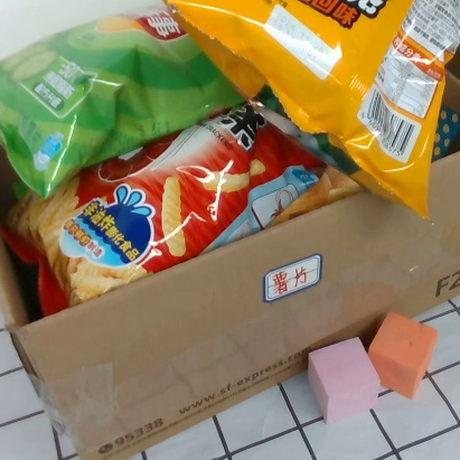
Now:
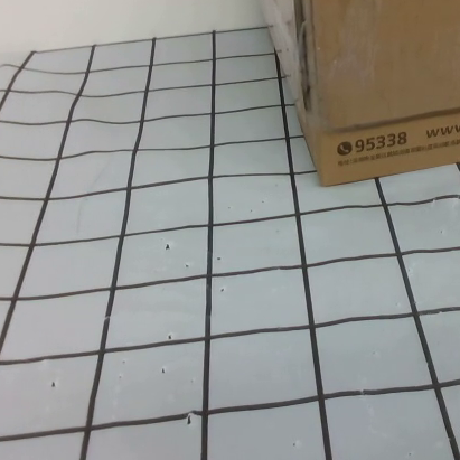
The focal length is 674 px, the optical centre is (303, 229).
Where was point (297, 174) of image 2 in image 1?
[65, 459]
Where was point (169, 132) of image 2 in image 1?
out of view
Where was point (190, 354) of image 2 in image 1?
out of view
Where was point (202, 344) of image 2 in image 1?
out of view
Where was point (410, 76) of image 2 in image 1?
[153, 391]
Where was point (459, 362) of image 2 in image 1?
out of view
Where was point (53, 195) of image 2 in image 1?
out of view
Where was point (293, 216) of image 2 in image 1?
out of view
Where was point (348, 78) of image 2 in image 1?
[95, 413]
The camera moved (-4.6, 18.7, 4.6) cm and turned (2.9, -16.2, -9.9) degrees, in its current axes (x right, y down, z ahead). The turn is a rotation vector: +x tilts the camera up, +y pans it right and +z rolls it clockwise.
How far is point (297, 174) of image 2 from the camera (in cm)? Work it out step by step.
Match in image 1: (65, 459)
Lens distortion: small
Corrected for the turn = (65, 459) rotated by (-2.9, 16.2, 9.9) degrees = (225, 455)
Disparity in y = 455 - 174 = 281 px
Pixels from centre = 455 - 229 = 226 px
Depth = (focal length * move down - pixels from centre * move ahead) / disparity = (674 * 18.7 - 226 * 4.6) / 281 = (12603.8 - 1039.6) / 281 = 11564.2 / 281 = 41.2 cm
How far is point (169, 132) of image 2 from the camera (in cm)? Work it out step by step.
Match in image 1: out of view, so can't triangulate
Depth by eye ~ 46.1 cm
